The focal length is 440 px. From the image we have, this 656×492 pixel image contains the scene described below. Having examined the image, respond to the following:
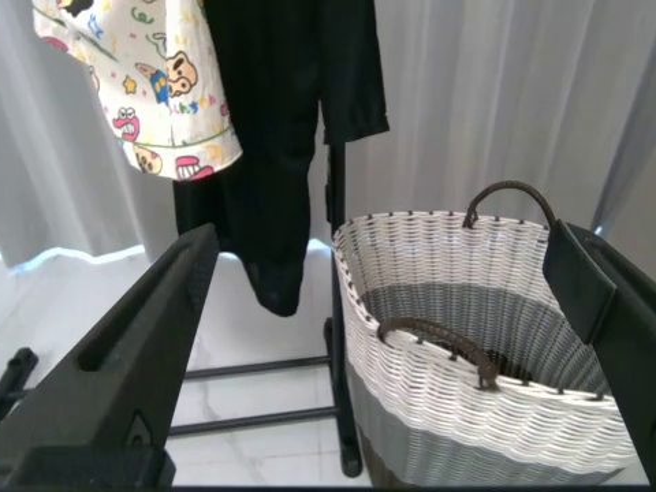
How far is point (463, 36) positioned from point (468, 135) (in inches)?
10.54

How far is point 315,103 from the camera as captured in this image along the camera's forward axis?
524mm

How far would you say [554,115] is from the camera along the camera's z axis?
124.6cm

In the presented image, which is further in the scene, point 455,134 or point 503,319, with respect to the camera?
point 455,134

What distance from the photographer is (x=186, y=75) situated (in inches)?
18.27

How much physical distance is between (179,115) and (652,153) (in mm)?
1283

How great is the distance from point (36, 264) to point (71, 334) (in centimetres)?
37.5

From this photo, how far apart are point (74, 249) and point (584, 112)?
62.49 inches

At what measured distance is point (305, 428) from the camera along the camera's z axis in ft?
2.964

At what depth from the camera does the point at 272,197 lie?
632 millimetres

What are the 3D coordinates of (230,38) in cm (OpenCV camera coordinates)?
(-12.1, -25.8, 55.8)

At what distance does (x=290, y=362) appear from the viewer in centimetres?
106.5

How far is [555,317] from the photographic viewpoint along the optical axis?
28.09 inches

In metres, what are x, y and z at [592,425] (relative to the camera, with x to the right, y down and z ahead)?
(0.280, 0.191, 0.453)

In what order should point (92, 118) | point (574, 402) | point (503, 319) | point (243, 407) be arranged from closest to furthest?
point (574, 402) < point (503, 319) < point (243, 407) < point (92, 118)

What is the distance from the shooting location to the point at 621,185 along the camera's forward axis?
134.5cm

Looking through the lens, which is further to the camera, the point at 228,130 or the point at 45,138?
the point at 45,138

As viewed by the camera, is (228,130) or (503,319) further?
(503,319)

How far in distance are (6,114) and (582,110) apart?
158.1cm

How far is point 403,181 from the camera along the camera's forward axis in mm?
1322

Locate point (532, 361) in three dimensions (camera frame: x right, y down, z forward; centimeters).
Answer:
(36.4, 20.6, 77.2)

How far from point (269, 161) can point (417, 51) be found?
71.3cm

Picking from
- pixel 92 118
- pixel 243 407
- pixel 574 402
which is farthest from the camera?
pixel 92 118
